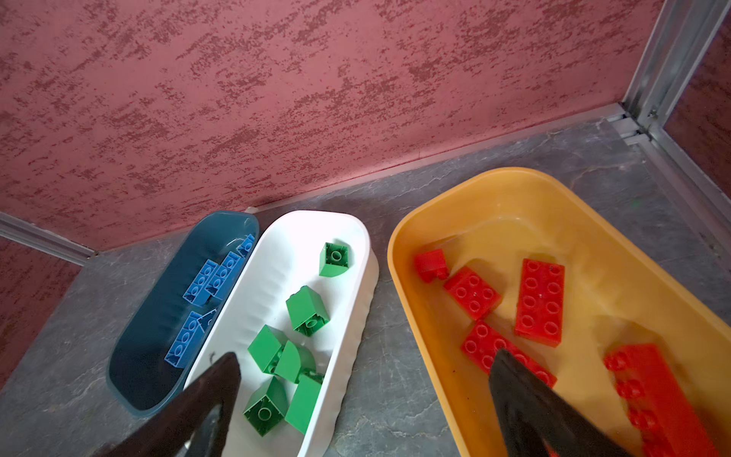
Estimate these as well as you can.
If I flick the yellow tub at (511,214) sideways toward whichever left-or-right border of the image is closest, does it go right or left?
right
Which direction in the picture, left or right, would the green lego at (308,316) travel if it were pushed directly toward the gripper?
right
